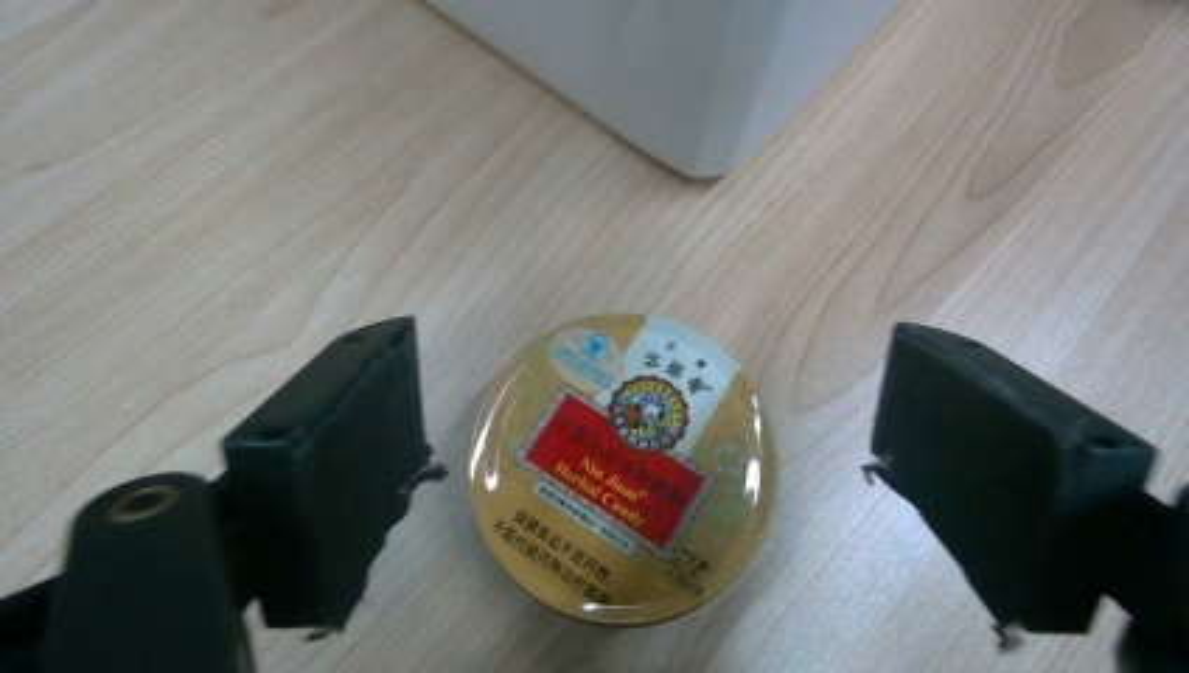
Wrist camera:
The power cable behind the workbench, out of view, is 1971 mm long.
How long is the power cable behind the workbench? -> The power cable behind the workbench is 1971 mm long.
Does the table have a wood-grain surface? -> Yes, the table has a light wood-grain surface.
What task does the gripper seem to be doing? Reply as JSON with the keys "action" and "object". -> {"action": "reaching to grasp", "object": "round candy tin"}
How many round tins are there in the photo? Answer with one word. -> One
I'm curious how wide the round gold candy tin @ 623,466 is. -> approximately 6.7 cm
